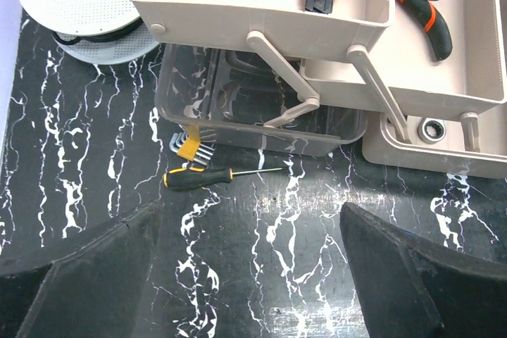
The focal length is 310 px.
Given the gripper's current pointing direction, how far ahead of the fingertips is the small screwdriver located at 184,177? Around 151mm.
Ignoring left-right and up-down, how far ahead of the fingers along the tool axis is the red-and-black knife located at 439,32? Around 202mm.
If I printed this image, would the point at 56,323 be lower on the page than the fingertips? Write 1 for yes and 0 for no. 1.
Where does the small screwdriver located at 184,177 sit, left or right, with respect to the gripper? Left.
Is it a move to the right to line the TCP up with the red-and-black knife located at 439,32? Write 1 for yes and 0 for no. 1
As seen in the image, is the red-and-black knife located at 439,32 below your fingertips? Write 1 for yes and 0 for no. 0.
